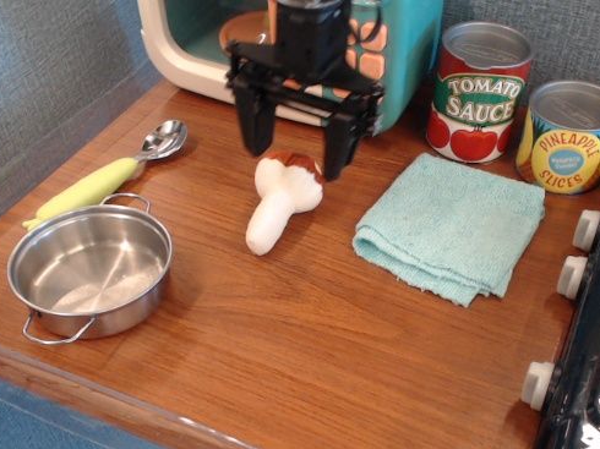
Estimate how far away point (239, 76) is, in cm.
45.6
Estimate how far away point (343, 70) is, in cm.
44.4
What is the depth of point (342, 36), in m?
0.443
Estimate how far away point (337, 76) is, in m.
0.439
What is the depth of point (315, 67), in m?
0.425
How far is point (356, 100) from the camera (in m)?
0.442
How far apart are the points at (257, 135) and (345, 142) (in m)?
0.066
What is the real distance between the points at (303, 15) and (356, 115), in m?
0.068
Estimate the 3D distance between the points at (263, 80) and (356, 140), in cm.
6.9
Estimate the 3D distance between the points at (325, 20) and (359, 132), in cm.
7.5
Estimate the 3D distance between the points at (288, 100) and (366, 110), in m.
0.051
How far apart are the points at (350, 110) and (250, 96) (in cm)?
6.4
